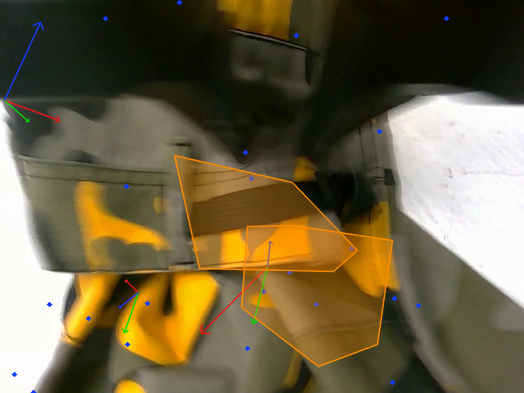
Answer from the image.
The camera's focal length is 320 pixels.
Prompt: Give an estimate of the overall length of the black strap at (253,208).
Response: 2.1 inches

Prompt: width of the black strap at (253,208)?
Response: 0.6 inches

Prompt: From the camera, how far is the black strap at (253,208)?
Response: 4.9 inches

